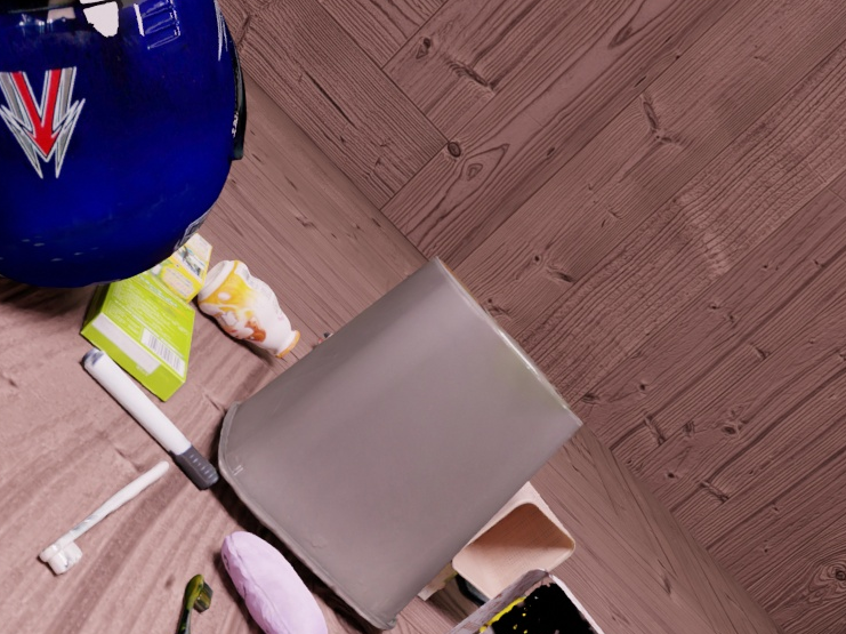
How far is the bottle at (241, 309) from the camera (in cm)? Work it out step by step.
Edge pixels: (207, 274), (293, 348)
True span across the line of sight ≈ 11.4 cm
Span in pixels = sqrt((293 - 207)^2 + (348 - 274)^2) = 113 px
Focal length ≈ 1050 px
Depth = focal length * true span / span in pixels = 1050 * 11.4 / 113 = 105.9 cm
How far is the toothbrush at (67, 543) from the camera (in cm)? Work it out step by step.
Edge pixels: (42, 563), (169, 463)
True span across the line of sight ≈ 9.7 cm
Span in pixels = sqrt((169 - 42)^2 + (563 - 463)^2) = 162 px
Depth = focal length * true span / span in pixels = 1050 * 9.7 / 162 = 62.9 cm
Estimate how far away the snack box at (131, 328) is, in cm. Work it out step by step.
Edge pixels: (91, 301), (186, 380)
True span across the line of sight ≈ 10.1 cm
Span in pixels = sqrt((186 - 91)^2 + (380 - 301)^2) = 124 px
Depth = focal length * true span / span in pixels = 1050 * 10.1 / 124 = 85.5 cm
